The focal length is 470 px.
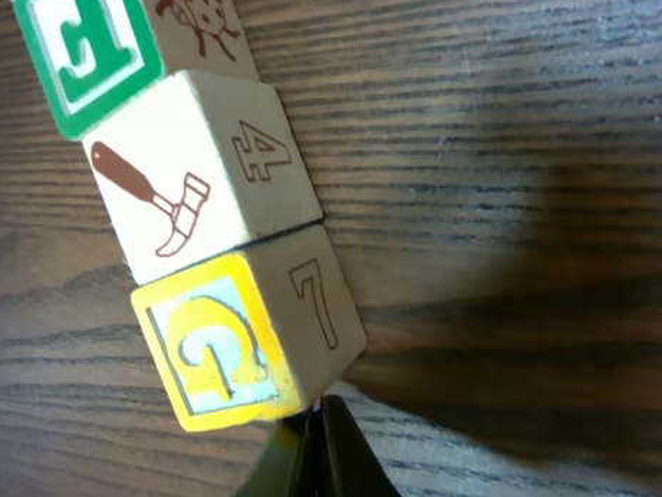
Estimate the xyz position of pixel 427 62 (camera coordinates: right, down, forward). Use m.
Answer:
(0.018, -0.035, 0.087)

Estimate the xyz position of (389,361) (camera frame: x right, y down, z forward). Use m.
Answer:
(0.013, 0.025, 0.102)

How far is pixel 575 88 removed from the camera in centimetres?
7.8

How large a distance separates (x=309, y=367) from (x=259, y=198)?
3.1cm

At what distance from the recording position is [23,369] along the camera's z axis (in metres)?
0.162

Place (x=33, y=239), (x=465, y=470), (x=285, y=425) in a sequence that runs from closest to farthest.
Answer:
(x=285, y=425) < (x=465, y=470) < (x=33, y=239)

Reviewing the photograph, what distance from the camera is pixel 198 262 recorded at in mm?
80

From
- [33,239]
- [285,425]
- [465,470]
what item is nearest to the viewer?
[285,425]

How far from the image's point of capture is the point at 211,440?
12.9 centimetres

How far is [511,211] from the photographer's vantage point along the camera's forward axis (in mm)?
86

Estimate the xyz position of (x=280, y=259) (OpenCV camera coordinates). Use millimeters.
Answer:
(-9, 2, 83)

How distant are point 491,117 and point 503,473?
0.071 m

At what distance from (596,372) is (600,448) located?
0.050 ft

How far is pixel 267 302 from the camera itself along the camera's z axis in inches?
3.03

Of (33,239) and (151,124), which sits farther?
(33,239)

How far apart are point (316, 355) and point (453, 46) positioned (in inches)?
2.40

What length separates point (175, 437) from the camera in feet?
0.444

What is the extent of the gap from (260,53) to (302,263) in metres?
0.048

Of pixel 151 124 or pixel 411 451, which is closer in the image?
pixel 151 124

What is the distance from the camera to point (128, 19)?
75 millimetres

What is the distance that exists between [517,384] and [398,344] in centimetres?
2.4

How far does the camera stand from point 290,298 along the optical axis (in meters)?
0.082
